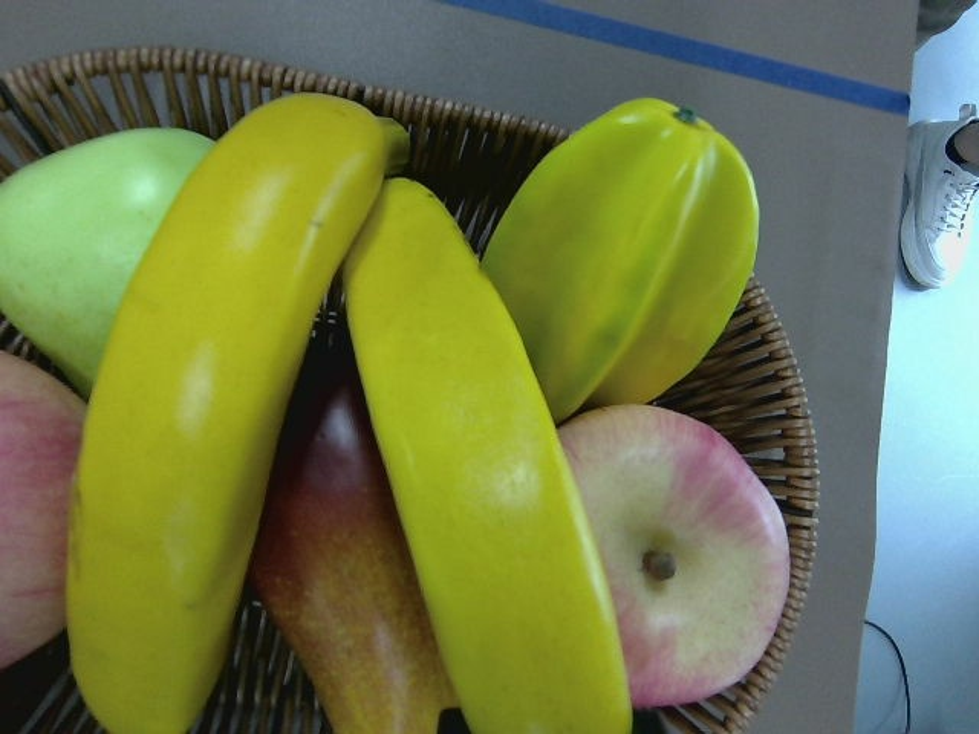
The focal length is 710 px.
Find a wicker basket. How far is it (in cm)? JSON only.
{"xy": [474, 153], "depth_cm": 22.3}
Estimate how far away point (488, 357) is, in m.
0.140
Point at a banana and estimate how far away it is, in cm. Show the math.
Pixel: (256, 233)
Edge pixels: (101, 370), (277, 433)
Span in the image = √((277 − 101)² + (433 − 370)²) = 187 px
True span ≈ 3.4 cm
Depth = focal length × true span ÷ span in the image = 710 × 3.4 ÷ 187 = 12.9 cm
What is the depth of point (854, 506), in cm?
27.7
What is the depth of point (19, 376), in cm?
17.1
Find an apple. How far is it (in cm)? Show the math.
Pixel: (689, 526)
Edge pixels: (652, 406), (727, 683)
Span in the image = √((727 − 652)² + (683 − 406)²) = 287 px
True span ≈ 7.3 cm
Depth = focal length × true span ÷ span in the image = 710 × 7.3 ÷ 287 = 18.1 cm
